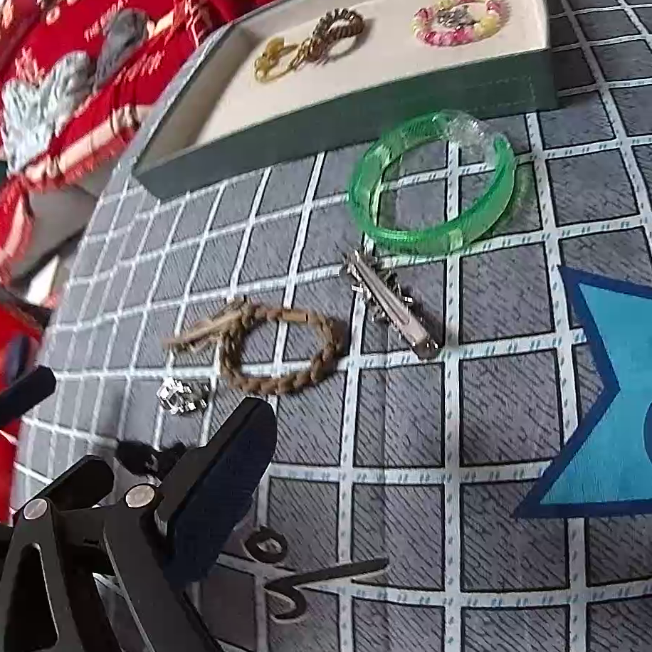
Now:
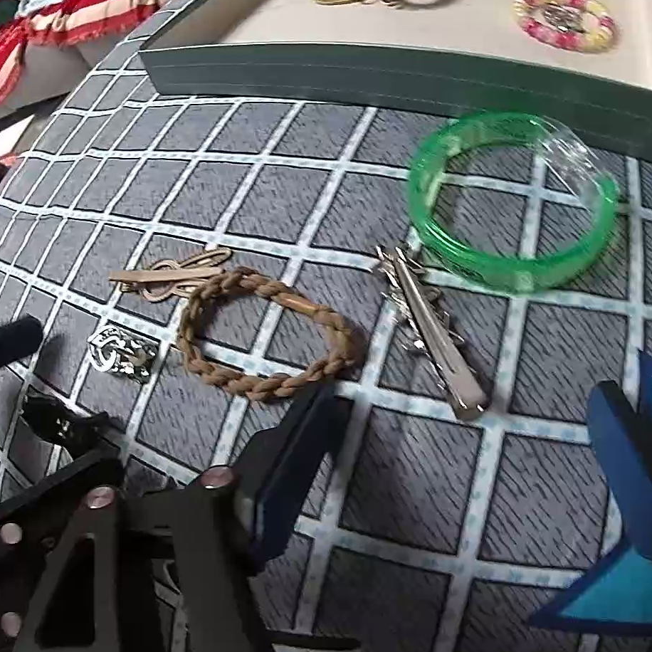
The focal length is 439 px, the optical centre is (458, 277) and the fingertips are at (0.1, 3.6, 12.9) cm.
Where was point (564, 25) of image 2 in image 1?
[457, 23]
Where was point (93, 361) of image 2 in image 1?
[164, 410]
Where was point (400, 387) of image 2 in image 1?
[377, 349]
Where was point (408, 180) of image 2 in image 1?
[350, 200]
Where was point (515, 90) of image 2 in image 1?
[421, 97]
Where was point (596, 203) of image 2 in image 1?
[495, 162]
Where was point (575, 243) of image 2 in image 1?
[478, 200]
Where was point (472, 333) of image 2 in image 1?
[422, 294]
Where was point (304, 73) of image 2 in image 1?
[265, 145]
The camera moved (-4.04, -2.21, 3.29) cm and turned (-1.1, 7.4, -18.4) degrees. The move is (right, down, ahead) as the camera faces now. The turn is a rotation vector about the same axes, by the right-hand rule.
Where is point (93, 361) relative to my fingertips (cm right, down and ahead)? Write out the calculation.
In image 1: (164, 410)
Lens distortion: too large to triangulate
Depth by eye: about 12.4 cm
Right of the camera: about -14.2 cm
Down from the camera: about 3.2 cm
From the fingertips = (right, down, depth) - fingertips = (-14.2, 3.2, 12.4) - (0.1, 3.6, 12.9) = (-14.3, -0.4, -0.5) cm
Between the fingers? no
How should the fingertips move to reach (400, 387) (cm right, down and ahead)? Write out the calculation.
In image 1: (377, 349)
Lens distortion: small
Corrected for the turn = (377, 349) rotated by (1.1, -7.4, 18.4) degrees = (300, 304)
Disparity in x = 300 - 400 = -100 px
Pixels from centre = 300 - 458 = -158 px
Depth = (focal length * move right - pixels from centre * move ahead) / disparity = (439 * (-4.04) - (-158) * 3.29) / (-100) = (-1773.56 - (-519.82)) / (-100) = -1253.74 / (-100) = 12.5 cm
Right of the camera = (x - centre x) * depth / focal length = (400 - 458) * 12.5 / 439 = -1.7 cm
Down from the camera = (y - centre y) * depth / focal length = (387 - 277) * 12.5 / 439 = 3.1 cm
From the fingertips = (right, down, depth) - fingertips = (-1.7, 3.1, 12.5) - (0.1, 3.6, 12.9) = (-1.8, -0.5, -0.4) cm
Between the fingers? yes
